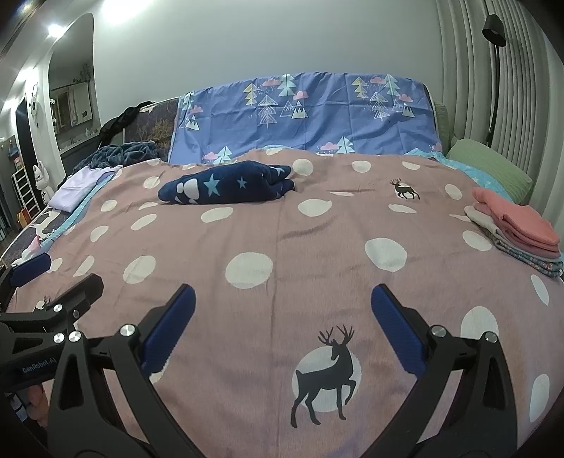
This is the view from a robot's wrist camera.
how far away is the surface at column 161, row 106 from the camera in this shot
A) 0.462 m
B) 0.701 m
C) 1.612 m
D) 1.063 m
D
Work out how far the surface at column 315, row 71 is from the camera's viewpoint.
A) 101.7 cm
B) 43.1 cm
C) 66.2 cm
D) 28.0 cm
A
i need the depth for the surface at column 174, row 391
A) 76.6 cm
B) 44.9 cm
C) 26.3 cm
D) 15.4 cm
D
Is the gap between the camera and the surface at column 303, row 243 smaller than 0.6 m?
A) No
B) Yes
B
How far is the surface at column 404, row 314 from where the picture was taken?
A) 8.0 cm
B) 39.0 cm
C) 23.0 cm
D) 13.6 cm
A
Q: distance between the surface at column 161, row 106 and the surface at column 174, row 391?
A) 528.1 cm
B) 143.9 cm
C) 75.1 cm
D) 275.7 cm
B
